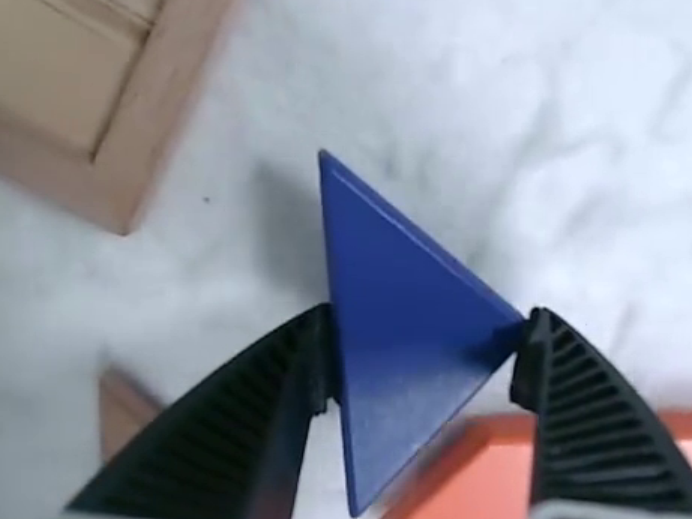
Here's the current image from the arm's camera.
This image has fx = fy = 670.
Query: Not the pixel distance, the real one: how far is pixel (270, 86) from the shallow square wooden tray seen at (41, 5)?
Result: 42 millimeters
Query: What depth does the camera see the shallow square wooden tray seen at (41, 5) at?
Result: 121 millimeters
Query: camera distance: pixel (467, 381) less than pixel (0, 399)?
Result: yes
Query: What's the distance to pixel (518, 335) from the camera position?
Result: 116 millimeters
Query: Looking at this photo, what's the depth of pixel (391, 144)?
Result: 123 millimeters
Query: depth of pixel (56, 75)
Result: 125 millimeters
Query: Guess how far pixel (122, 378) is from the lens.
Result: 144 millimeters
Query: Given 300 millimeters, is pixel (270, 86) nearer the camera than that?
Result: yes
